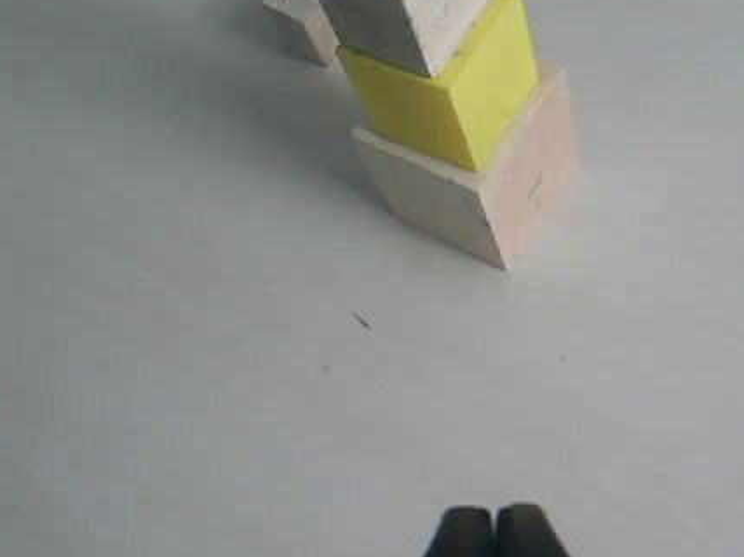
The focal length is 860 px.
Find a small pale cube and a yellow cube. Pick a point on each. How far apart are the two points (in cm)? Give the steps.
Small pale cube: pixel (298, 13), depth ~ 53.3 cm
Yellow cube: pixel (453, 117), depth ~ 36.8 cm
Difference across the image ~ 14.6 cm
Depth difference = 53.3 - 36.8 = 16.5 cm
Straight-line distance = sqrt(difference across the image**2 + depth difference**2) = sqrt(14.6**2 + 16.5**2) = 22.0 cm
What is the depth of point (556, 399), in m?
0.434
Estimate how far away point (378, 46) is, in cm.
35.3
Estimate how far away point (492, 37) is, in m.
0.363
